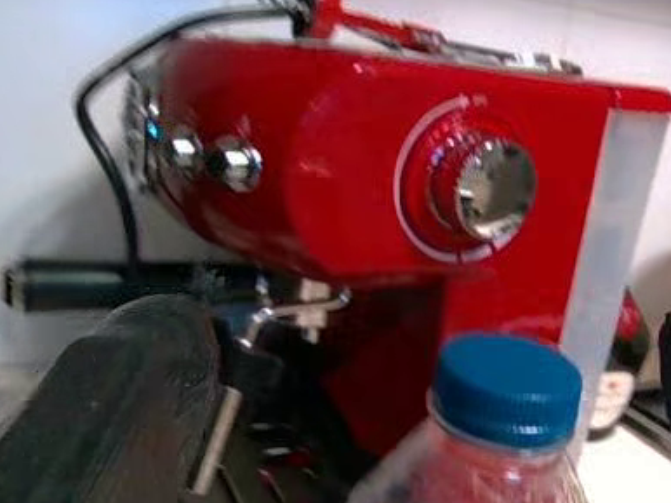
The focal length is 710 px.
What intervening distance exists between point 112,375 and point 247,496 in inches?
13.00

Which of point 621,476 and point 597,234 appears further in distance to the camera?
point 621,476

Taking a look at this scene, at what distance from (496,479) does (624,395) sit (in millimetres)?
423

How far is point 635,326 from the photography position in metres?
0.514

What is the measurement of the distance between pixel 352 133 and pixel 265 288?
12.2 centimetres

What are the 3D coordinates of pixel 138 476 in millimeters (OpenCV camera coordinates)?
(-19, 22, 71)

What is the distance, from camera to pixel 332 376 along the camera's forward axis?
0.424 meters

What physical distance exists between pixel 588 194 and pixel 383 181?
11.2 centimetres

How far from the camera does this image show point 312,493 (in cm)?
38.3

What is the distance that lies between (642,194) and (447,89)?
0.438ft

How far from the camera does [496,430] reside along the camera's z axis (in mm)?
135

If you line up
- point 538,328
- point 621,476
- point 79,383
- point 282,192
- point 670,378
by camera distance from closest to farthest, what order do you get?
point 79,383
point 670,378
point 282,192
point 538,328
point 621,476

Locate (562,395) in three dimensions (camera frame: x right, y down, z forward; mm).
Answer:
(44, 28, 136)

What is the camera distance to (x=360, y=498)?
16.1 cm

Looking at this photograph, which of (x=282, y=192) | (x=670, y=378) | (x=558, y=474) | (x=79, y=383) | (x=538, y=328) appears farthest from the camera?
(x=538, y=328)

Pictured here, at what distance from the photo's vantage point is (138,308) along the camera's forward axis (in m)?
0.089

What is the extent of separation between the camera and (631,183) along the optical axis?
34.4 centimetres

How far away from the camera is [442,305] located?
0.325m

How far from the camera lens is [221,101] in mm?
289

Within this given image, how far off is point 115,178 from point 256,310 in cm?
11.1

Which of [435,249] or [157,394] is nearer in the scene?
[157,394]

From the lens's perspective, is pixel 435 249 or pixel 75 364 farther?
pixel 435 249

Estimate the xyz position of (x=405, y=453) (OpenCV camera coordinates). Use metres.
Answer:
(0.015, 0.044, 0.152)
